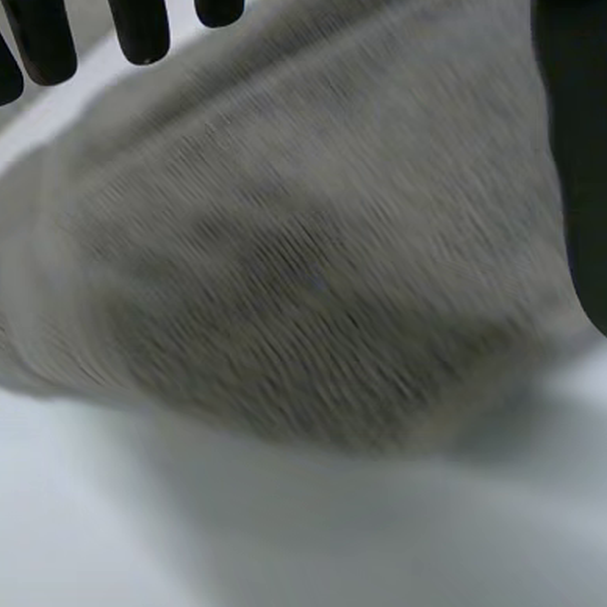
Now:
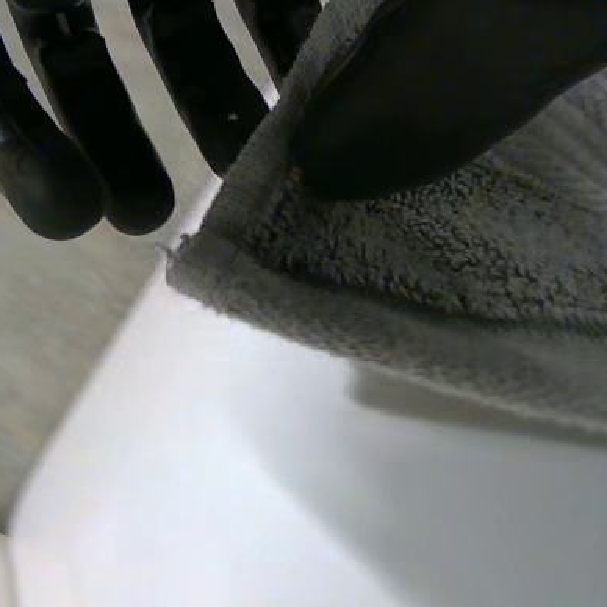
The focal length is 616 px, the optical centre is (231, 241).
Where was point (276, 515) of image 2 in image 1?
out of view
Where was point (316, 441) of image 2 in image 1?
out of view
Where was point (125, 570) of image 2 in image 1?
out of view
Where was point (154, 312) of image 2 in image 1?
out of view
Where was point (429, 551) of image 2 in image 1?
out of view
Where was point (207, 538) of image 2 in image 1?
out of view
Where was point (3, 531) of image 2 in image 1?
out of view
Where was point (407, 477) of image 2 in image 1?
out of view
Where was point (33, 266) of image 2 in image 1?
out of view
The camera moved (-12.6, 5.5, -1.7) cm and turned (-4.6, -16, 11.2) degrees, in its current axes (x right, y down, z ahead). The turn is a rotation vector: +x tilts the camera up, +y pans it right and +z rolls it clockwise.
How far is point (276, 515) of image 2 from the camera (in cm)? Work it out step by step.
Match in image 1: out of view, so can't triangulate
Estimated depth ~ 28.8 cm
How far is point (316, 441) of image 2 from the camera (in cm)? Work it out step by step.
Match in image 1: out of view, so can't triangulate
Estimated depth ~ 29.3 cm
